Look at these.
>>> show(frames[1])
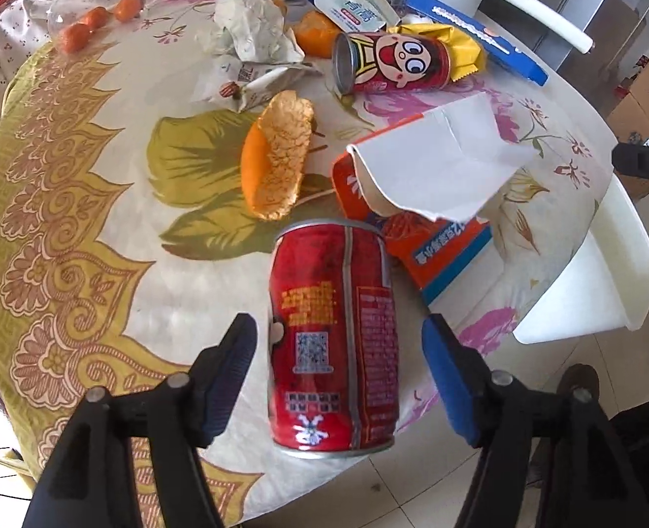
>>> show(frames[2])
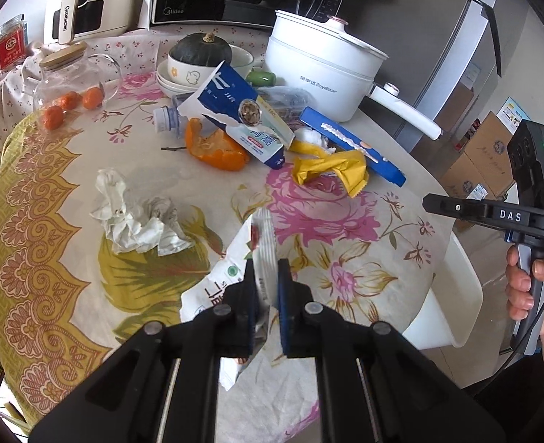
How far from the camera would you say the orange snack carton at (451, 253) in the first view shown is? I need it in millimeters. 152 millimetres
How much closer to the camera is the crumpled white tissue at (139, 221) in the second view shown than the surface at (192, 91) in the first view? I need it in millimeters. 47 millimetres
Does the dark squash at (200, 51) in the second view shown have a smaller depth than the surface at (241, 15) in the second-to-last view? no
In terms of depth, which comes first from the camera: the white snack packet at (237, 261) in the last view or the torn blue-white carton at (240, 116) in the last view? the white snack packet
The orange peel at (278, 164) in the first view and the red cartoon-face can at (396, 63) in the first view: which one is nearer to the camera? the orange peel
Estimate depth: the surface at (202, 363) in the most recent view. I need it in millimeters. 53 millimetres
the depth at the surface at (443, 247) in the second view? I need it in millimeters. 287 millimetres
